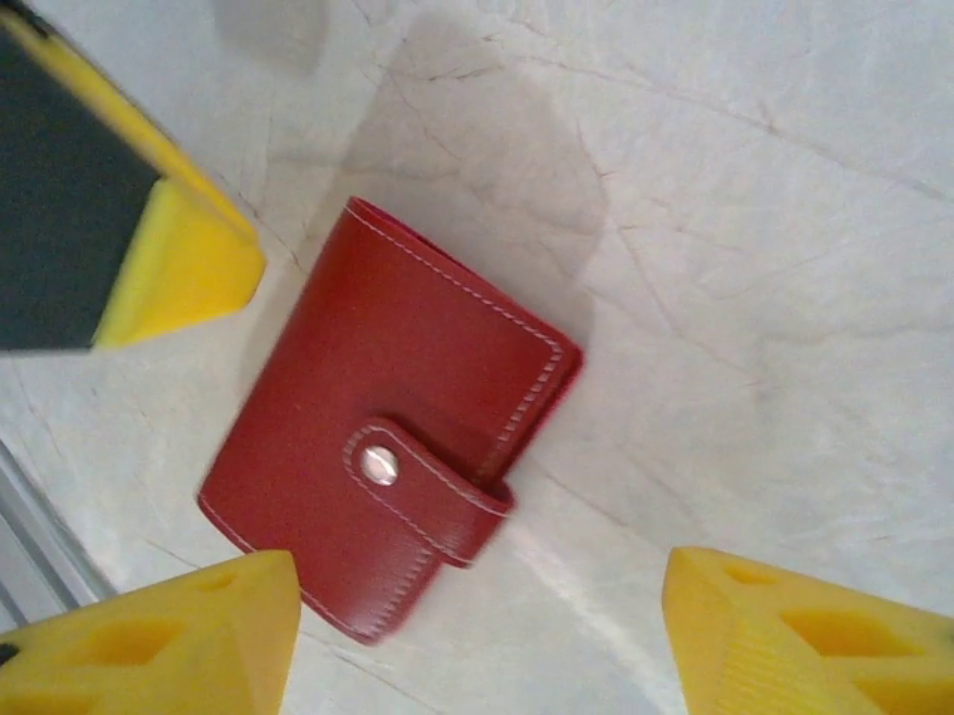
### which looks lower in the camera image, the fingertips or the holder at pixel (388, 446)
The fingertips are lower in the camera image.

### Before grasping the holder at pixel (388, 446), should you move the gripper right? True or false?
False

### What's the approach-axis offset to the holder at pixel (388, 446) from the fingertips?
2.2 in in the pointing direction.

